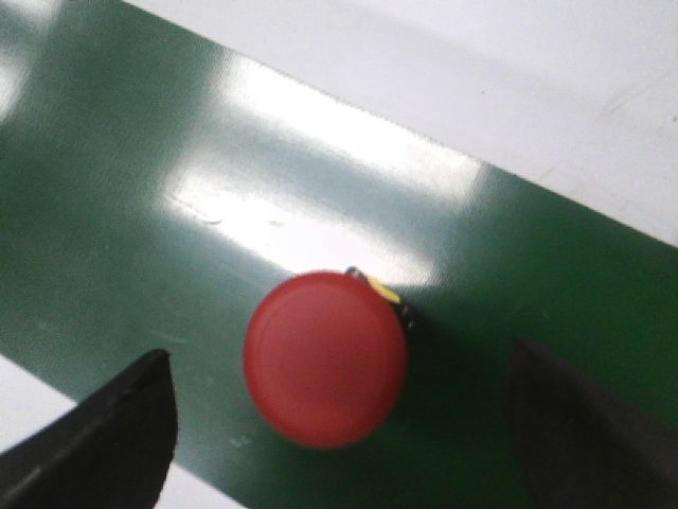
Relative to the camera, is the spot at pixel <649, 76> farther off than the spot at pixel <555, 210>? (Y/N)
Y
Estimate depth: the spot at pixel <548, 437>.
Somewhere near 9.8 centimeters.
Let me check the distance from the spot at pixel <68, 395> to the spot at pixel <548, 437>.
Around 17.6 centimeters, point to point.
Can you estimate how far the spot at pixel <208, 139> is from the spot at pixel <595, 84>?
Close to 19.4 centimeters.
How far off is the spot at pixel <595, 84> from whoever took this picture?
The spot at pixel <595, 84> sits about 26.4 centimeters away.
